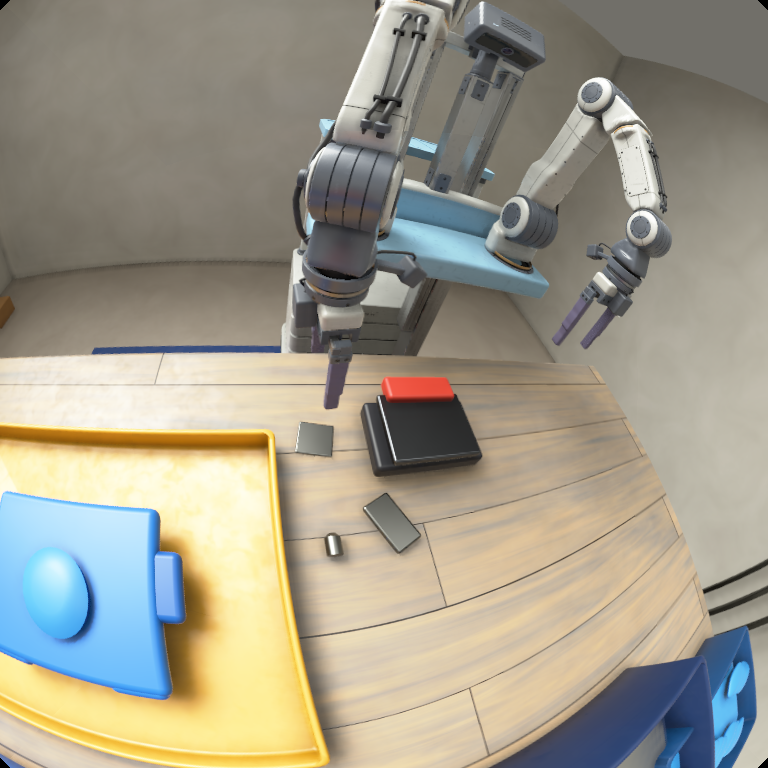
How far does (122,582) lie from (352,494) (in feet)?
1.157

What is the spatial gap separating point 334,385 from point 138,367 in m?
0.443

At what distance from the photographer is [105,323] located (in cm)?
140.6

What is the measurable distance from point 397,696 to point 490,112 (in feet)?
3.529

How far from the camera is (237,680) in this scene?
247 millimetres

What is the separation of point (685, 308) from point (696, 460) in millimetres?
885

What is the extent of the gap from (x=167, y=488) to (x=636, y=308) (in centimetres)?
239.9

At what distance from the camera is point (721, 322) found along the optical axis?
1047 millimetres

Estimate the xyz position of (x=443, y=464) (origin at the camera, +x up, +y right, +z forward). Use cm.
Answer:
(-13.4, 9.9, 51.9)

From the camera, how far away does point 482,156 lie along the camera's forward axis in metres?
0.601

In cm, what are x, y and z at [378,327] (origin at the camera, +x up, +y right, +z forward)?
(20.2, -2.0, 114.0)

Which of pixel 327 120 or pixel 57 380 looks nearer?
pixel 57 380

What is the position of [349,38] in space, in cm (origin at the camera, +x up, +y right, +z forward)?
(193.8, -19.4, 105.4)

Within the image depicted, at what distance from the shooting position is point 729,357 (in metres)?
1.014

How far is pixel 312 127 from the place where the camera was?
148.1 centimetres

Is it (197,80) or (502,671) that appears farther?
(197,80)

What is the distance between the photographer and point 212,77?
1.041 m

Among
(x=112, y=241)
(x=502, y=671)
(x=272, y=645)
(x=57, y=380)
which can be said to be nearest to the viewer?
(x=272, y=645)

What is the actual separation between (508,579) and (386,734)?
1.017 ft

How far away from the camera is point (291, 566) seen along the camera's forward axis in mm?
377

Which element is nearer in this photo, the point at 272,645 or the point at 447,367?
the point at 272,645

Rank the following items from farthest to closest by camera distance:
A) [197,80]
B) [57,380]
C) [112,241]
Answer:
[112,241] > [197,80] > [57,380]

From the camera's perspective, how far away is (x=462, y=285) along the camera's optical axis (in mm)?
2706
